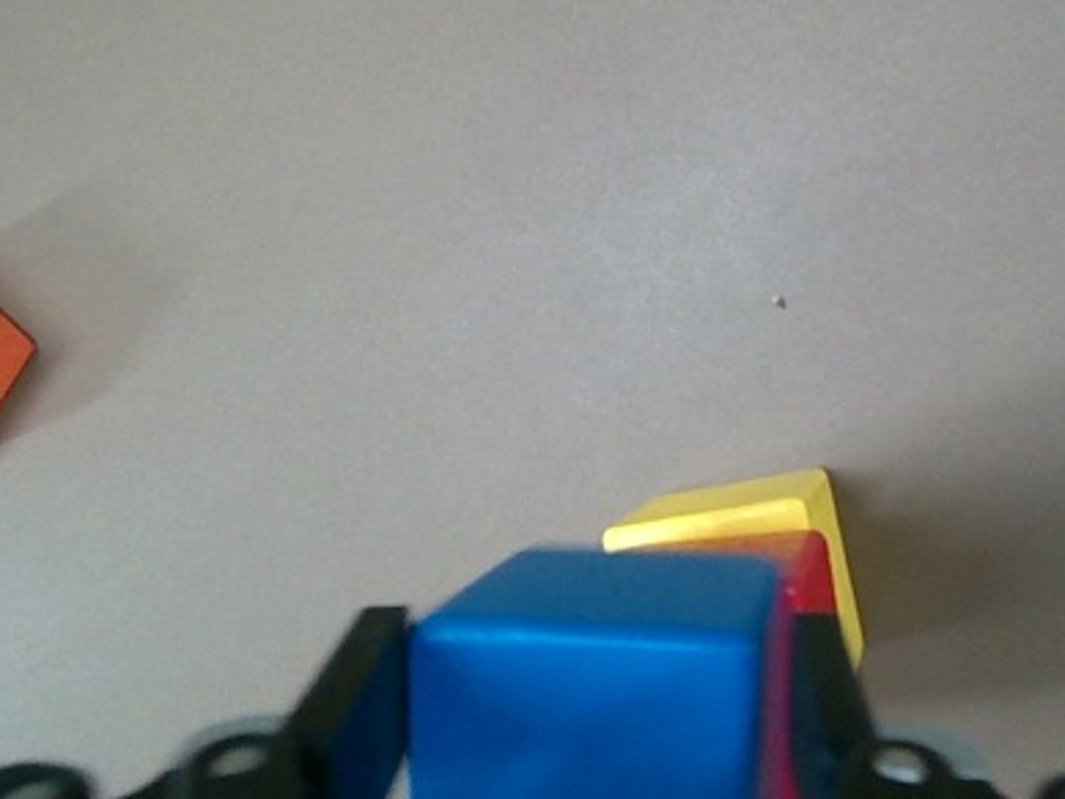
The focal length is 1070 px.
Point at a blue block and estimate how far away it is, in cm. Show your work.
Location: (591, 745)
Endpoints: (410, 742), (778, 742)
Size in pixels = 778 - 410 = 368 px
True size ≈ 4.8 cm
Distance from the camera = focal length · true size / size in pixels = 1070 · 4.8 / 368 = 14.0 cm
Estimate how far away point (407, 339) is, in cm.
31.6
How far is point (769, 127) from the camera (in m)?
0.291
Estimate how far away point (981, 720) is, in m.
0.274
